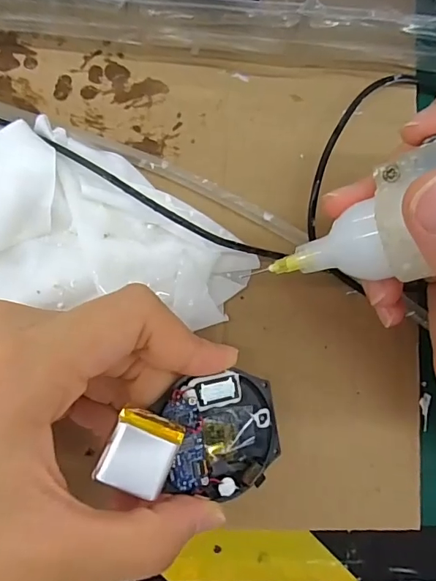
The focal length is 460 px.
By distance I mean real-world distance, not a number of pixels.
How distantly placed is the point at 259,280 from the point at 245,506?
0.309ft

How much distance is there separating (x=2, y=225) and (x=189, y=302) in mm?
74

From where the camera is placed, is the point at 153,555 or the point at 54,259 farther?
the point at 54,259

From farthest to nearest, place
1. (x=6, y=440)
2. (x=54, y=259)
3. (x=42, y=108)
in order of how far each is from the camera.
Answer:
(x=42, y=108), (x=54, y=259), (x=6, y=440)

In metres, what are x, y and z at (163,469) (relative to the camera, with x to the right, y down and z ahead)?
(-0.016, 0.054, 0.138)

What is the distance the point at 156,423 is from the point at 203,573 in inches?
3.54

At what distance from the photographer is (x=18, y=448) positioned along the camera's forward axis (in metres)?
0.11

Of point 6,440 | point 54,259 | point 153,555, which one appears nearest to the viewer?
point 6,440

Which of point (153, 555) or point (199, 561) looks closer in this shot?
point (153, 555)

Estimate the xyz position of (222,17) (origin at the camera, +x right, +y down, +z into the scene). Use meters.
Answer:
(0.002, -0.110, 0.185)

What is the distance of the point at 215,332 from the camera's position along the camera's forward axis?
0.639 feet

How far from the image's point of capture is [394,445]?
196 mm

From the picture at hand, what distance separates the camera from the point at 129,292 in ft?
0.44

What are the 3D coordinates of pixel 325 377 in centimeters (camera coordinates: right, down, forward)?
(4.6, 3.7, 19.6)

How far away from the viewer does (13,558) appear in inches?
4.56

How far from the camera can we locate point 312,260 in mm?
152

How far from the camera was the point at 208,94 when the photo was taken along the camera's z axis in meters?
0.20

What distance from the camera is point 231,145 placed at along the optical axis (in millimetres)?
204

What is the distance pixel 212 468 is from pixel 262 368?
55mm

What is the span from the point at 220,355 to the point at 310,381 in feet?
0.21

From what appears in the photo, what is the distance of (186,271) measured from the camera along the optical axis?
17.7cm

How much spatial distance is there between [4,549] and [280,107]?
19.2 cm

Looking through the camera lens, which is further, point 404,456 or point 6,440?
point 404,456
